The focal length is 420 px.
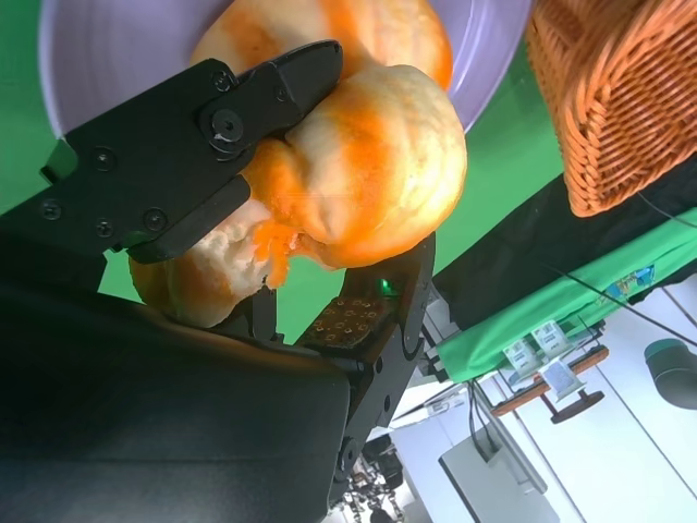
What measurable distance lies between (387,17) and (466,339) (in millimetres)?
679

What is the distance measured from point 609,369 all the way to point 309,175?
6.546ft

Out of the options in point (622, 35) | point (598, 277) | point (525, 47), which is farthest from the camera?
point (598, 277)

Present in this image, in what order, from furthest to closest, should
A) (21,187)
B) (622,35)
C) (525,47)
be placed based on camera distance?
(525,47) > (21,187) > (622,35)

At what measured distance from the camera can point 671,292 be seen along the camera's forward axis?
158.7 centimetres

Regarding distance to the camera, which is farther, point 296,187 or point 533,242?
point 533,242

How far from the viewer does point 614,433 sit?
1648 millimetres

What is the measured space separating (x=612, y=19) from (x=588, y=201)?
5.06 inches

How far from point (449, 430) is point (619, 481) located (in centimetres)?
65.8

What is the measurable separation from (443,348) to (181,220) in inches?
29.01

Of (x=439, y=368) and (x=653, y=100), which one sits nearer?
(x=653, y=100)

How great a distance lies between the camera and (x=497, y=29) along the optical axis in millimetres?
189

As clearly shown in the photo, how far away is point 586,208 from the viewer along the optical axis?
0.262 metres

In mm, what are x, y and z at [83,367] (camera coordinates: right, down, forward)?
(-30, 12, 47)

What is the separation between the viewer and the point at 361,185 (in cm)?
9.1

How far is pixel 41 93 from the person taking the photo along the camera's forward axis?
144 mm

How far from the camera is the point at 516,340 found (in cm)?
73.2

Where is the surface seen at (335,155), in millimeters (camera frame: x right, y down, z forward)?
(-4, -22, 88)

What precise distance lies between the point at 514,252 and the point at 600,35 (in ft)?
2.006

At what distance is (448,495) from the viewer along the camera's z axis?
155.0cm

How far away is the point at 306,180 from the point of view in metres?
0.089

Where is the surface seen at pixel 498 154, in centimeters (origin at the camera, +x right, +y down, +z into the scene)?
(11.2, -8.3, 32.8)

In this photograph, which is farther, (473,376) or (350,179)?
(473,376)
